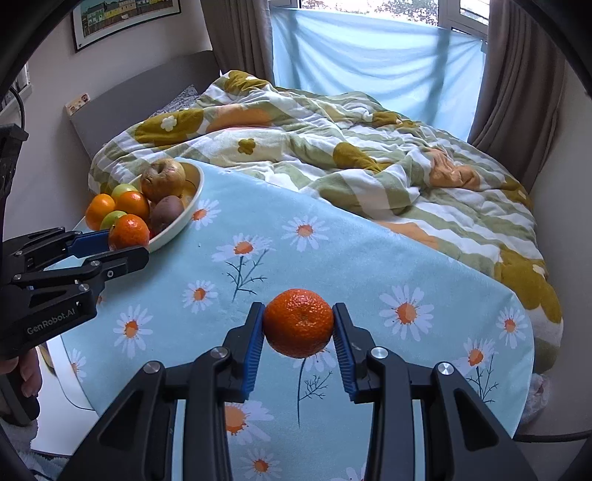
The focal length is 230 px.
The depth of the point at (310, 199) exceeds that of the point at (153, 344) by 11.2 cm.
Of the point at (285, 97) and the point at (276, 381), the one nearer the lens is the point at (276, 381).
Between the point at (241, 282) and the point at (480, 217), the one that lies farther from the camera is the point at (480, 217).
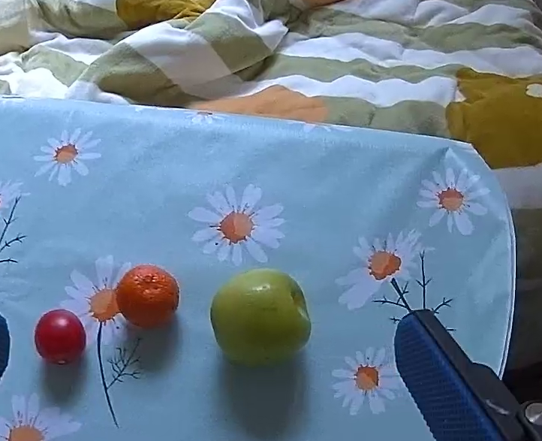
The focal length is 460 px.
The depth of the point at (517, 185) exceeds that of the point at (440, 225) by 13.6 cm.
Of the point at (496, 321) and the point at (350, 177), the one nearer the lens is the point at (496, 321).
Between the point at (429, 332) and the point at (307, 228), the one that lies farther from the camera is the point at (307, 228).
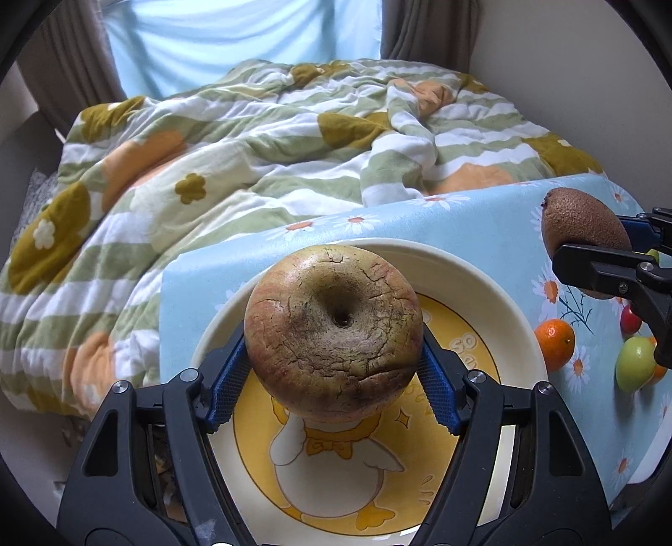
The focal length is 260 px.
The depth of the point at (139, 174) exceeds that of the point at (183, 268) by 28.2 cm.
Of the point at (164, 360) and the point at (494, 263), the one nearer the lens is the point at (164, 360).
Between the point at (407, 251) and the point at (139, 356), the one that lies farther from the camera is the point at (139, 356).
